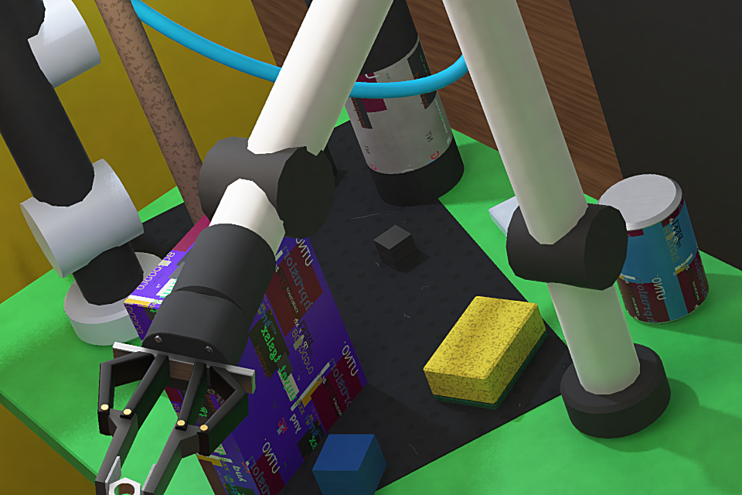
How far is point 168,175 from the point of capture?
257.3 centimetres

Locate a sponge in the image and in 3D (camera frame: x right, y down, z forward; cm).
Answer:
(485,352), at (9.7, 8.8, 191.7)

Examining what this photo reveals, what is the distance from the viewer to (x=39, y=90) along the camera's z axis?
2.058 m

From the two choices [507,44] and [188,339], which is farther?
[507,44]

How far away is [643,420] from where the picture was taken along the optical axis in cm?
182.8

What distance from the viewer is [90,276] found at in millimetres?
2137

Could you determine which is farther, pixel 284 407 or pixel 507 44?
pixel 284 407

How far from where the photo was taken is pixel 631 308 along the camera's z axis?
6.363ft

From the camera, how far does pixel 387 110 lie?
2126 mm

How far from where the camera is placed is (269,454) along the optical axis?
1897 mm

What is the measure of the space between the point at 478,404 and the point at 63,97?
0.749 m

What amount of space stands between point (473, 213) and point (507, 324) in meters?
0.238

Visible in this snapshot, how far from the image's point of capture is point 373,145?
2159mm

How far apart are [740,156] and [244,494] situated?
32.47 inches

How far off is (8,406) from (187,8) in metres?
0.558

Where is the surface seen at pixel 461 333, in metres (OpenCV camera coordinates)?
(0.077, 0.074, 1.947)

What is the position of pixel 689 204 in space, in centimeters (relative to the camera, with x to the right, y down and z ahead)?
(36.9, -5.0, 263.8)
